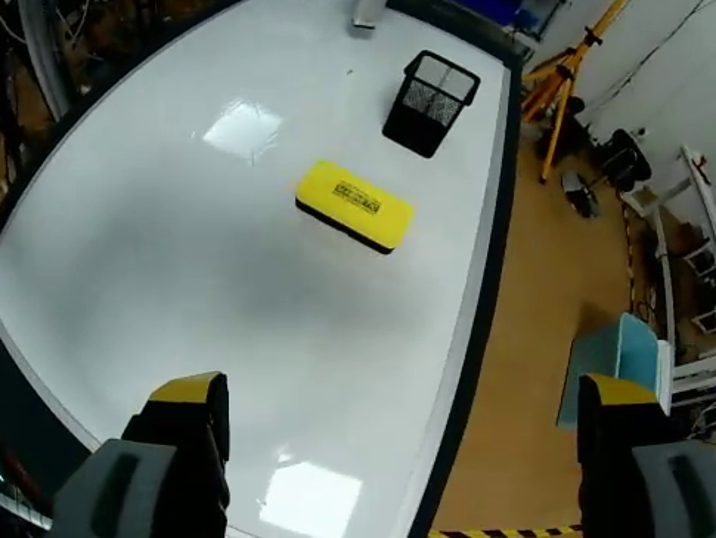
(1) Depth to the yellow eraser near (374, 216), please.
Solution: about 0.286 m
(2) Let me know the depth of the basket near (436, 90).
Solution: about 0.292 m
